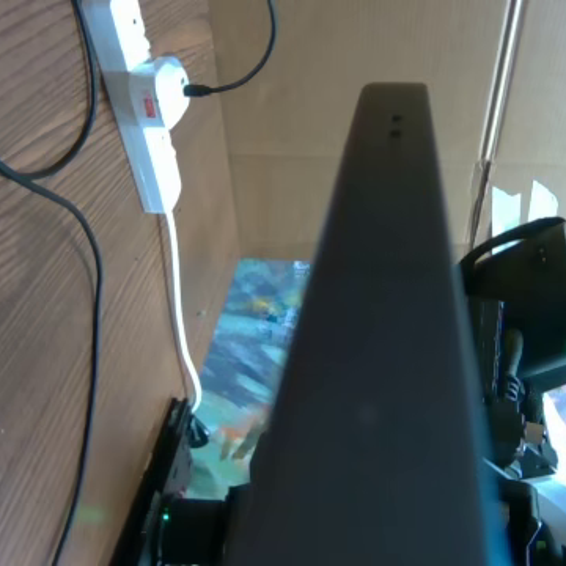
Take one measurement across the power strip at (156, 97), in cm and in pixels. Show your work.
True span: about 6.4 cm
Edges: (113, 111), (182, 90)
Span in pixels = sqrt((182 - 113)^2 + (111 - 90)^2) = 72 px
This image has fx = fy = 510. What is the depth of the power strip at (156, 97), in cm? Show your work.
Depth = focal length * true span / span in pixels = 510 * 6.4 / 72 = 45.3 cm
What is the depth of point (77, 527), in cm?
41.0
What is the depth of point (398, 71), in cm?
77.8
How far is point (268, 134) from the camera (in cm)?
84.4
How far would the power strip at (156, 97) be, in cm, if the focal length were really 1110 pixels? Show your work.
Depth = focal length * true span / span in pixels = 1110 * 6.4 / 72 = 98.7 cm
